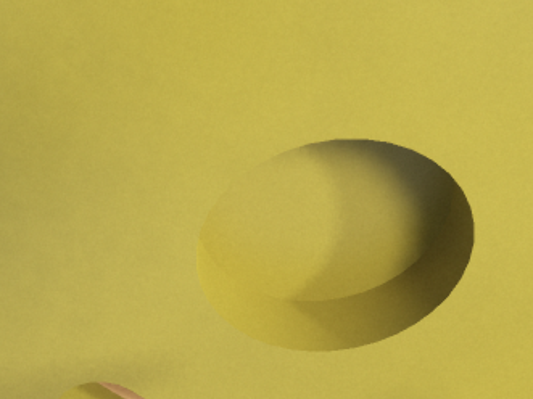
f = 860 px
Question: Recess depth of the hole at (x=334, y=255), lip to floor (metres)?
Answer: Roughly 0.012 metres

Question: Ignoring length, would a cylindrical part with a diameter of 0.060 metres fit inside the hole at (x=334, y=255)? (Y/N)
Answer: N

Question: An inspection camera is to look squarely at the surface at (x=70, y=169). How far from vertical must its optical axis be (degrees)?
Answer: Roughly 0°

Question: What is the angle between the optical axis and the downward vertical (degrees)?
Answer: Roughly 37°

